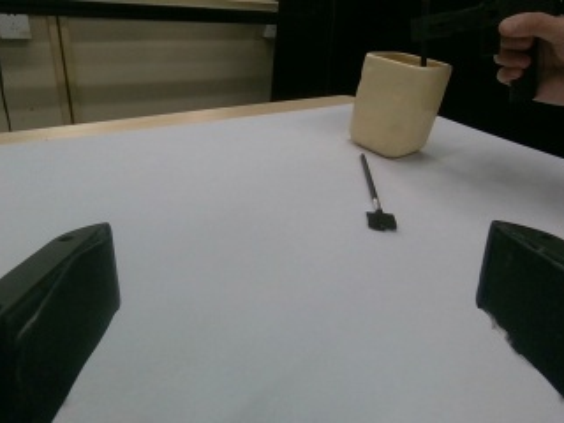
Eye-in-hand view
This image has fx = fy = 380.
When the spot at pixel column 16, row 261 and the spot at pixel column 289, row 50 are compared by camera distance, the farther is the spot at pixel column 289, row 50.
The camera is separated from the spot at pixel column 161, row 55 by 149.6 centimeters.
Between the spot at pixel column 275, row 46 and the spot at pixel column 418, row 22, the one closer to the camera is the spot at pixel column 418, row 22.
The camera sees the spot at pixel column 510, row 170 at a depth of 50.2 centimeters.
